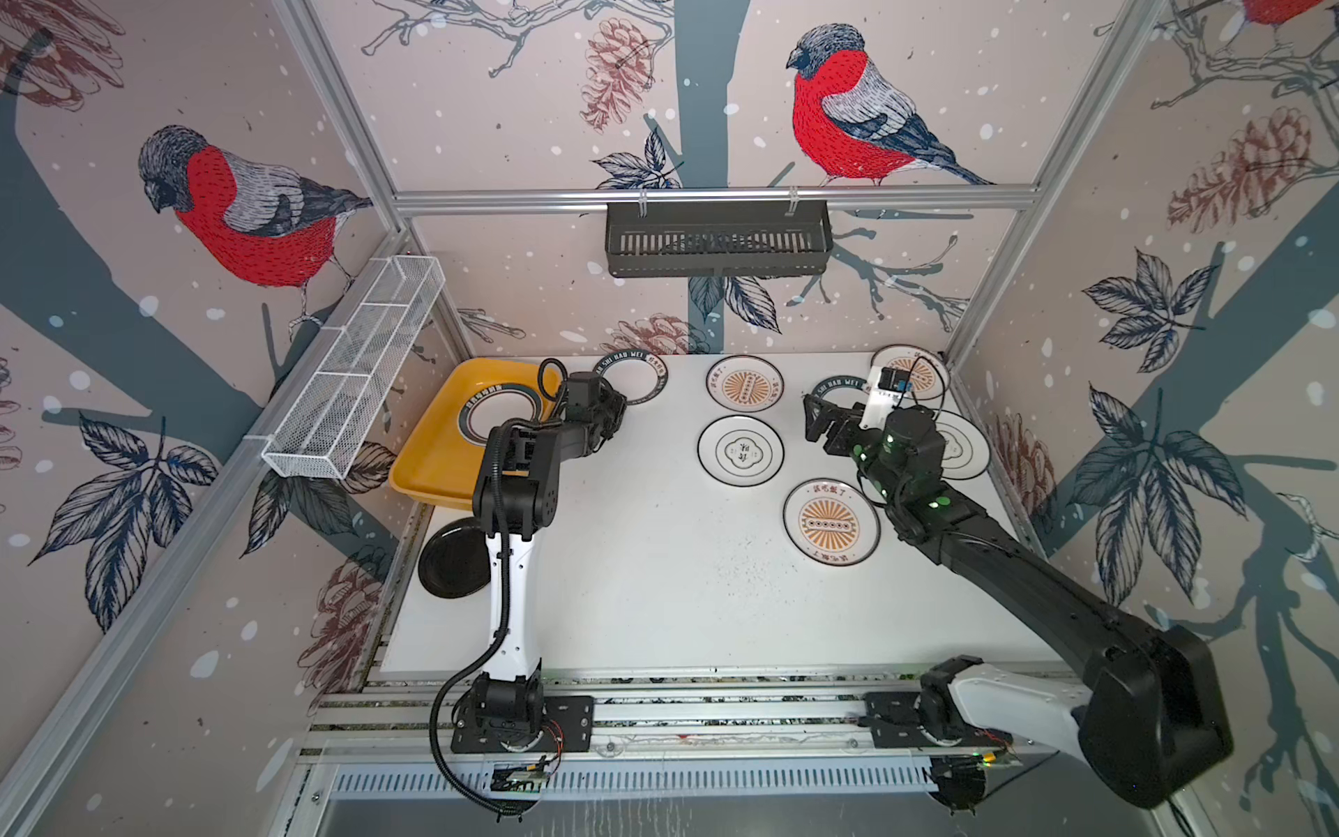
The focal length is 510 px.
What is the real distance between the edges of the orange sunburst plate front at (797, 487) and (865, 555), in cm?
16.7
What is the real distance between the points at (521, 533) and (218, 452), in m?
0.379
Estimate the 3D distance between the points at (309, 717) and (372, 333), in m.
0.592
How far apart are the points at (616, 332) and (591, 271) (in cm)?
17.0
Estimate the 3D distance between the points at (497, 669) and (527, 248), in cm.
77.7
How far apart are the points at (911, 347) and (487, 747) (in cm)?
116.3
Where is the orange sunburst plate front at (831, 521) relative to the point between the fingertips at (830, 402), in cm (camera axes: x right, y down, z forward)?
4.4, 22.3, 14.4
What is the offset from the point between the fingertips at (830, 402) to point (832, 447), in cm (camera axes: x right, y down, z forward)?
-2.2, 6.5, -8.7
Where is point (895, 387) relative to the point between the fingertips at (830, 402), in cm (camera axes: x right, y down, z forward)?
5.1, -1.9, -12.6
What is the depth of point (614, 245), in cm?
94.8
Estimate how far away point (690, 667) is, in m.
0.811
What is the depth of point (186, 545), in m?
0.544
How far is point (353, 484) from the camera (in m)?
0.861
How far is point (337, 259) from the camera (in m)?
0.829
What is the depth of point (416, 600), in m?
0.869
